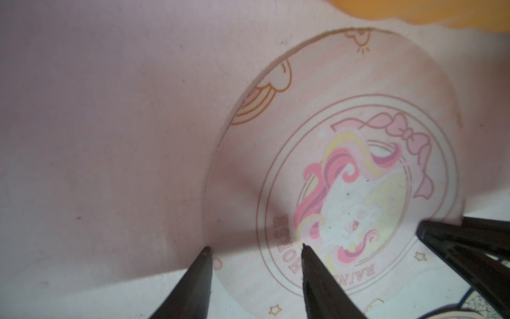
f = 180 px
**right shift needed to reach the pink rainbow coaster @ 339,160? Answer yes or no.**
yes

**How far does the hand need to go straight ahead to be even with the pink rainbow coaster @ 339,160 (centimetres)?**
2.4 centimetres

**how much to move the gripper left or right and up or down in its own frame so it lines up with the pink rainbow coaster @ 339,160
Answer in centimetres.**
right 4.6 centimetres, up 4.3 centimetres

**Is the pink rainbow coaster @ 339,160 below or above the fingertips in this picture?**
above

